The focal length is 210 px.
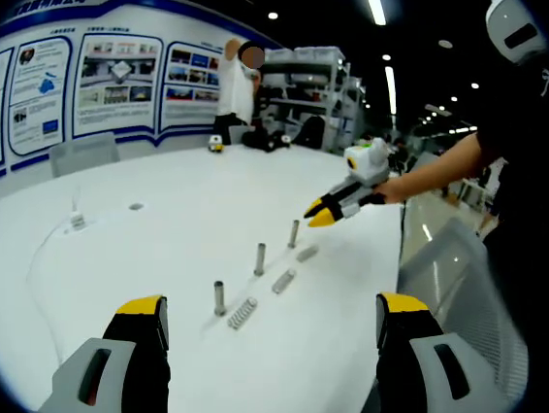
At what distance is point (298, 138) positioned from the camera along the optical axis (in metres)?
2.350

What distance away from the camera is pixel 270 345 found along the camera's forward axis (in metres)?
0.209

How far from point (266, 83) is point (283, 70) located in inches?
17.09

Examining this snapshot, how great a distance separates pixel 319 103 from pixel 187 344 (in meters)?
2.421

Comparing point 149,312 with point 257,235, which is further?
point 257,235

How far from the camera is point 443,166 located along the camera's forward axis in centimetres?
28.4

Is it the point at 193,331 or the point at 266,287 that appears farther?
the point at 266,287

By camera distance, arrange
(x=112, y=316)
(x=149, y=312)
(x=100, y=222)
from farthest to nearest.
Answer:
(x=100, y=222), (x=112, y=316), (x=149, y=312)

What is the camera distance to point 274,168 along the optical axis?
3.156 ft

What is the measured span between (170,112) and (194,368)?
97.89 inches

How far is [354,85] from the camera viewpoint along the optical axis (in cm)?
286.0

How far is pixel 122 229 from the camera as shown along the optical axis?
355 mm

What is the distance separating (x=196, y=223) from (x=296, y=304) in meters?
0.280

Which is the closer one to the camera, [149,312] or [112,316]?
[149,312]

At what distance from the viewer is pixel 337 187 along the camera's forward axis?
1.315 feet

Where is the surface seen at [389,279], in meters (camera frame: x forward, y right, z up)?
(0.339, 0.225, -0.143)

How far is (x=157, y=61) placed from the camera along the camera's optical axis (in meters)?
1.539

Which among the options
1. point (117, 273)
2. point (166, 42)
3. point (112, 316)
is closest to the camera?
point (112, 316)

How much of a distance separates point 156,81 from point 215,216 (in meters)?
2.141

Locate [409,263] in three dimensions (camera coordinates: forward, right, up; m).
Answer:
(0.358, 0.289, -0.124)

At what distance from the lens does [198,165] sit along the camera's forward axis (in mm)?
863

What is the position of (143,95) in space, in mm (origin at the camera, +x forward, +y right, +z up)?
(1608, -1381, 1160)

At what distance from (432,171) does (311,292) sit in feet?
1.013
